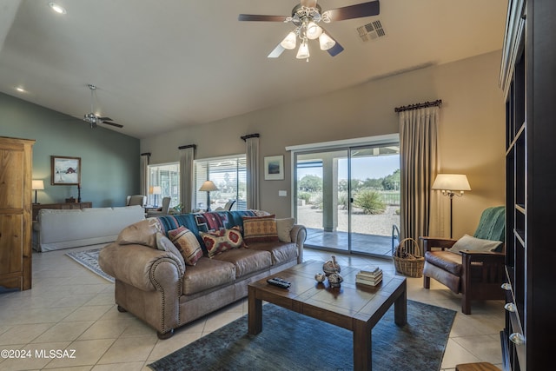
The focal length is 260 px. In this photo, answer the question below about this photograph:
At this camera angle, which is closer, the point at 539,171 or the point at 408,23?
the point at 539,171

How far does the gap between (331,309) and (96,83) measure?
6.84 metres

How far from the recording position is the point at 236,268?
2742 millimetres

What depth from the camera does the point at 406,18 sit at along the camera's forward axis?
3203mm

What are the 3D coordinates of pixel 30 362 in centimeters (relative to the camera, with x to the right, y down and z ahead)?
(-180, 129, 193)

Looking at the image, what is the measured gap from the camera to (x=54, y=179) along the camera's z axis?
7.95 m

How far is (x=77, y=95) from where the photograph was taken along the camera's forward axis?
673 cm

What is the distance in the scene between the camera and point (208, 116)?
6949mm

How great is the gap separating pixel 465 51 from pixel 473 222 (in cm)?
240

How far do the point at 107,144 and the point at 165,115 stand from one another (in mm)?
3260

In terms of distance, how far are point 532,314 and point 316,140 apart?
453 centimetres

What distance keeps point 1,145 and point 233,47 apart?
318 centimetres

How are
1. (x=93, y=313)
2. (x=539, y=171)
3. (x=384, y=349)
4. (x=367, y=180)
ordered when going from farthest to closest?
1. (x=367, y=180)
2. (x=93, y=313)
3. (x=384, y=349)
4. (x=539, y=171)

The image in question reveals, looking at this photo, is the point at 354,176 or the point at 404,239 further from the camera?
the point at 354,176

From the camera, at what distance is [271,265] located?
3.24m

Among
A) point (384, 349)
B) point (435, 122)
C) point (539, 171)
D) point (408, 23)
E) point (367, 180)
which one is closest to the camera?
point (539, 171)

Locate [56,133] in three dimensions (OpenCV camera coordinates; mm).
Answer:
(-6707, -1581, 8031)

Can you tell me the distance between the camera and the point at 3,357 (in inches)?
78.1

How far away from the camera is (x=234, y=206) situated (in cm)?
702

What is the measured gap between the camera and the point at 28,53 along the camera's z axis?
5.04m

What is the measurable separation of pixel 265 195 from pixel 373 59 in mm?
3450

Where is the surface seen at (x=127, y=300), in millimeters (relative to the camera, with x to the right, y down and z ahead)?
(-1443, 1098, 2535)

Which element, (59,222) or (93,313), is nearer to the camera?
(93,313)
